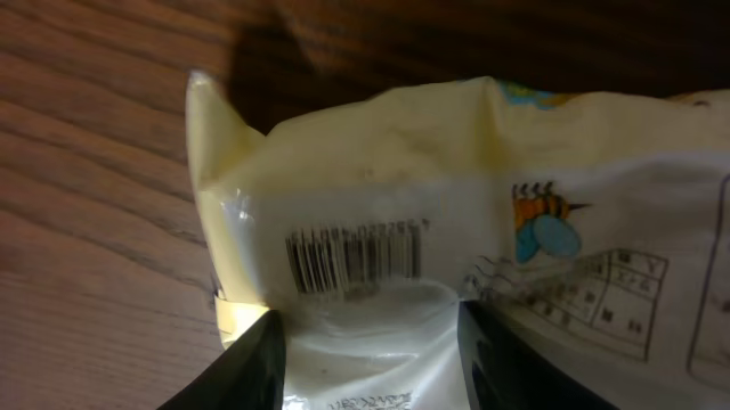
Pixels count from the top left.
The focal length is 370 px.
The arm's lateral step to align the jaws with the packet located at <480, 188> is 0.026 m to the right.
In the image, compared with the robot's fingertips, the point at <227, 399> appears lower.
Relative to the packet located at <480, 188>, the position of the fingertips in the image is lower.
